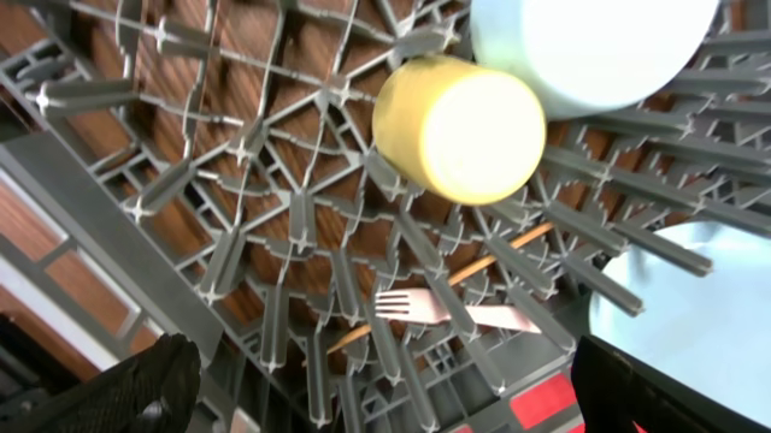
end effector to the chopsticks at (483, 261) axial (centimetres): 18.3
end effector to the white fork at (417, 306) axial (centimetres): 15.8
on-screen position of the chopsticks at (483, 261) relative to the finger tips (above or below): above
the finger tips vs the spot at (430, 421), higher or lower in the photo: higher
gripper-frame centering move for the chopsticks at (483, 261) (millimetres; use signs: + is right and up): 75, -90
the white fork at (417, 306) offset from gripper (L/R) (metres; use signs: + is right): 0.023
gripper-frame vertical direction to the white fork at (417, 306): down
